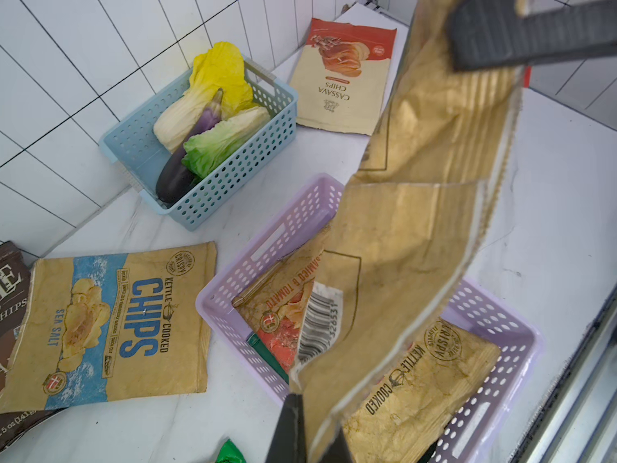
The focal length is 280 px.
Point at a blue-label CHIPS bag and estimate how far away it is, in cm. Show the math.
Position in the image: (113, 340)
Edge pixels: (96, 255), (111, 400)
Span in pixels = sqrt((111 - 96)^2 + (400 - 255)^2) = 146 px
Physical span ≈ 20.8 cm
Distance from the camera = focal length * physical span / span in pixels = 280 * 20.8 / 146 = 39.9 cm
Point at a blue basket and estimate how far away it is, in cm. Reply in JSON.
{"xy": [132, 147], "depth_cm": 50.5}
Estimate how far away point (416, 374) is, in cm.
34.1
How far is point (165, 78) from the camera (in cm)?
48.3
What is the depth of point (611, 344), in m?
0.367
